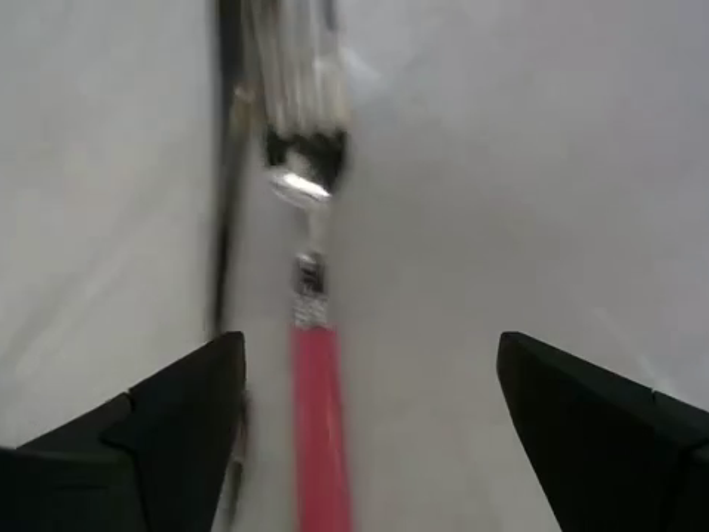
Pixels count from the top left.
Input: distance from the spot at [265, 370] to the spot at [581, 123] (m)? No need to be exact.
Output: 0.14m.
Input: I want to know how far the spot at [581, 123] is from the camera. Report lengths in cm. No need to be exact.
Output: 16cm.
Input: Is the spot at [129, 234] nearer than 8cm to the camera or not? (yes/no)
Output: No.
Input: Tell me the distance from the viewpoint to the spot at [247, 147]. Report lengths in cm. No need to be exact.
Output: 17cm.
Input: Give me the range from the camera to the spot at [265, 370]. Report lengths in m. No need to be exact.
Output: 0.18m.
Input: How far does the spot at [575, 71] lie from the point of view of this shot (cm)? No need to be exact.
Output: 15cm.
